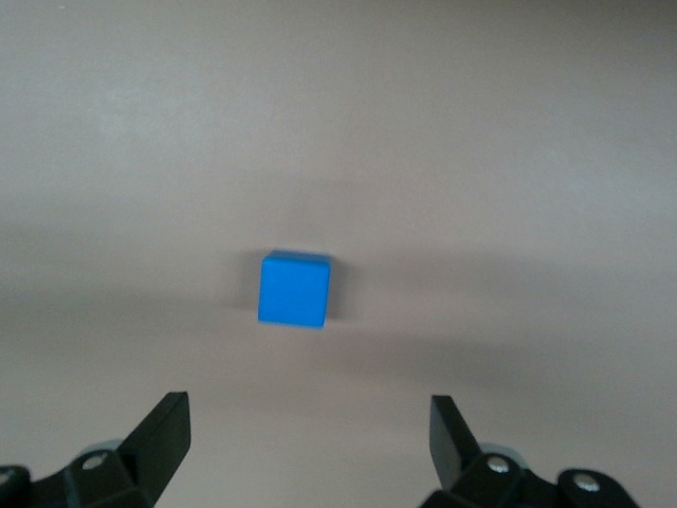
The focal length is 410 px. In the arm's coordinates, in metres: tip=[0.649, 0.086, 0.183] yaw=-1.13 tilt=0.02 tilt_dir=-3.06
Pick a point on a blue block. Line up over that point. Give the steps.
Blue block: at (294, 289)
Spot straight below the gripper: (326, 309)
Gap right in the image: about -0.023 m
Gap up in the image: about 0.015 m
Image right, in the arm's axes = (cos(yaw), sin(yaw)) = (cos(-1.13), sin(-1.13)) = (0.427, -0.904)
Image up, in the arm's axes = (-sin(yaw), cos(yaw)) = (0.904, 0.427)
Move = gap right * image right + gap up * image up = -0.023 * (0.427, -0.904) + 0.015 * (0.904, 0.427) = (0.004, 0.027) m
New position = tip + move = (0.649, 0.086) + (0.004, 0.027) = (0.653, 0.113) m
Distance to move = sqrt(0.004^2 + 0.027^2) = 0.027 m
Lined up before the move (within 0.02 m)? 0.027 >= 0.02, so no
